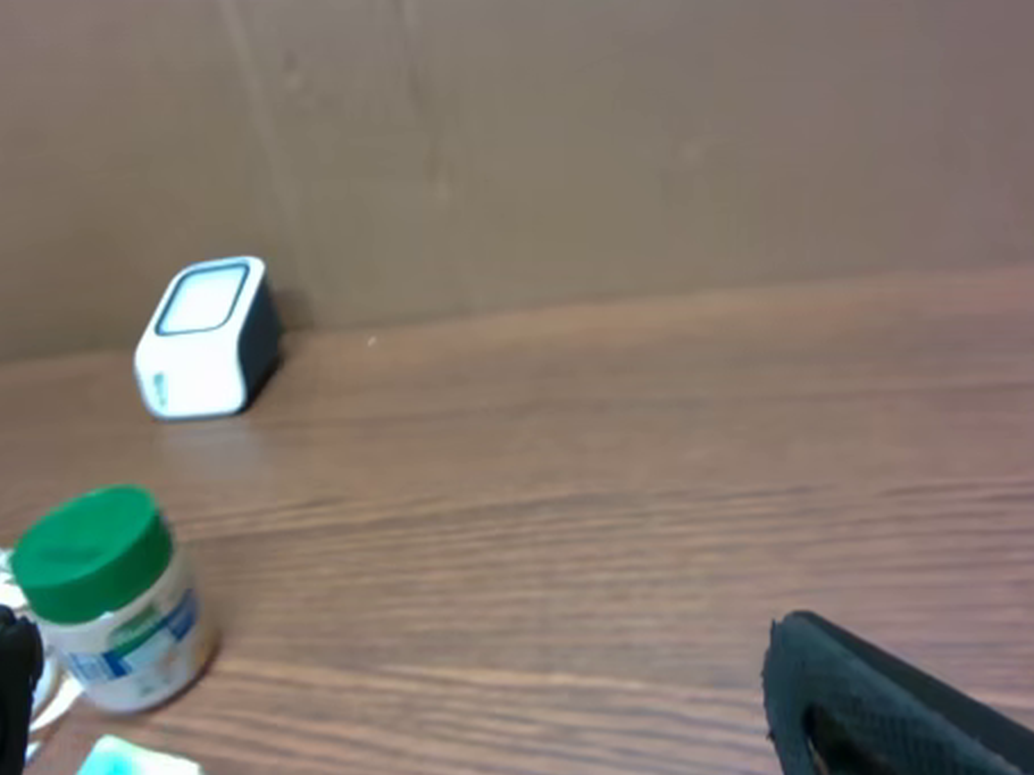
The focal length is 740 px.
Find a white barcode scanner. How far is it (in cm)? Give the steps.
Position in the image: (207, 353)
Endpoints: (139, 344), (279, 332)
Span in pixels = sqrt((279 - 139)**2 + (344 - 332)**2) = 141 px
True span ~ 11.2 cm
Distance = focal length * true span / span in pixels = 740 * 11.2 / 141 = 58.8 cm
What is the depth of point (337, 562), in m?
0.394
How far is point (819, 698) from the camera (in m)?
0.083
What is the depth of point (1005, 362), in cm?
41.6
